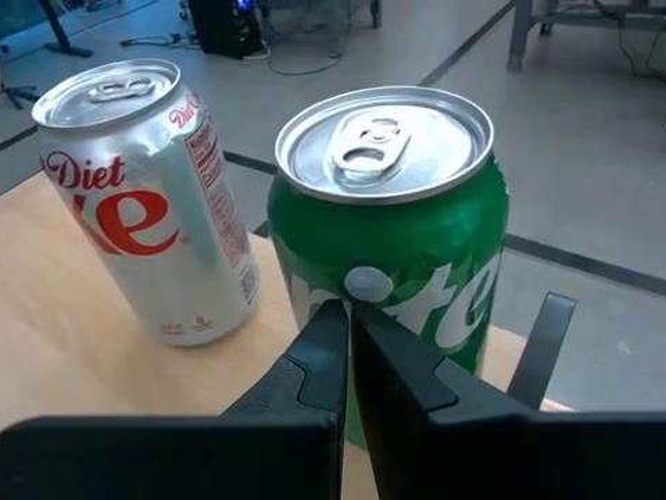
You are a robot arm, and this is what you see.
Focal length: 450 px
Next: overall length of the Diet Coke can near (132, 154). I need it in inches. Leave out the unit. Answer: 5.1
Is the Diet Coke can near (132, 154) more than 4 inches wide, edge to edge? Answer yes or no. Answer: No
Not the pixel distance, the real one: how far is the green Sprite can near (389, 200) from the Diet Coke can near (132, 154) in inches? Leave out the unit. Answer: 3.8
